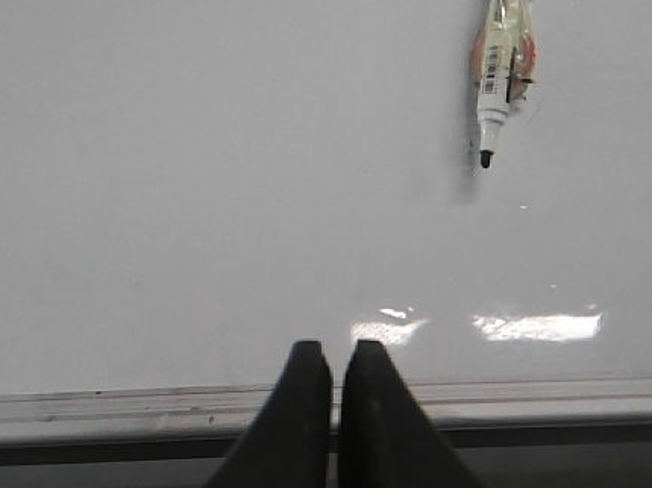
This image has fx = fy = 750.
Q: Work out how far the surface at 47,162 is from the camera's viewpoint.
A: 34.2 cm
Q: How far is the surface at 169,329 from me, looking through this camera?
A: 32.9 cm
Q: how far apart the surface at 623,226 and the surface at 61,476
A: 27.0 cm
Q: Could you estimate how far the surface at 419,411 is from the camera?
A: 9.1 cm
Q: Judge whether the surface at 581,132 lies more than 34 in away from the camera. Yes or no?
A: no
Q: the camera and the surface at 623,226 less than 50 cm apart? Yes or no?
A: yes
